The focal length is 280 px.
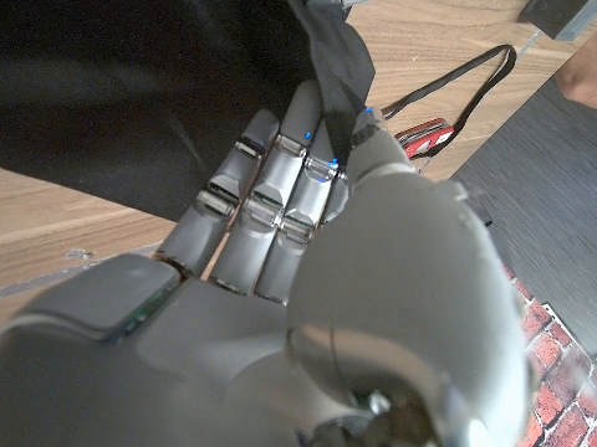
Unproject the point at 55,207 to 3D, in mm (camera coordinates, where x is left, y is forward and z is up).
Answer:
(205, 230, 12)

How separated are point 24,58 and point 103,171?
0.082 metres

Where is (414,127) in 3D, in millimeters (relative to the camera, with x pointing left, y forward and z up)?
(-182, 442, 139)

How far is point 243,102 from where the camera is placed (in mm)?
213

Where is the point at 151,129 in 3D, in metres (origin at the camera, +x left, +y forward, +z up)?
(0.113, 0.211, 0.066)

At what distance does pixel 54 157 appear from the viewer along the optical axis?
0.191 m

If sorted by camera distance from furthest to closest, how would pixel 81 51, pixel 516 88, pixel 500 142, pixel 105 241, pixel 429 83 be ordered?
pixel 500 142 → pixel 516 88 → pixel 429 83 → pixel 105 241 → pixel 81 51

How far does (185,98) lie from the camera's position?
0.200 meters

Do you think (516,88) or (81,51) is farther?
(516,88)

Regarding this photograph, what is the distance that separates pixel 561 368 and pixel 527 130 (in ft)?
4.195

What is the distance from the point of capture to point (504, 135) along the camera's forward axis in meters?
1.641

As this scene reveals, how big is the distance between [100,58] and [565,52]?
0.724 meters

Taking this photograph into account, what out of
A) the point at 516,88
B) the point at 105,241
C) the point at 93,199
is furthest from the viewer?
the point at 516,88

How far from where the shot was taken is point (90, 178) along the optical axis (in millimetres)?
215

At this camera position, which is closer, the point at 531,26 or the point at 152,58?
the point at 152,58

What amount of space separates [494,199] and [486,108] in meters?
1.493

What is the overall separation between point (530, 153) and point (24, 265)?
6.733ft

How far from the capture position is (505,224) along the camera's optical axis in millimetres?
1723

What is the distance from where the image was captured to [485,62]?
0.402 m

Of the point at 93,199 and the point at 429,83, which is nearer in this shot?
the point at 93,199

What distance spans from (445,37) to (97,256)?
1.469 ft

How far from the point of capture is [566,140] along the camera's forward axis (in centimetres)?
143.5

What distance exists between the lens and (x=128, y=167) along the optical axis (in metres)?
0.224
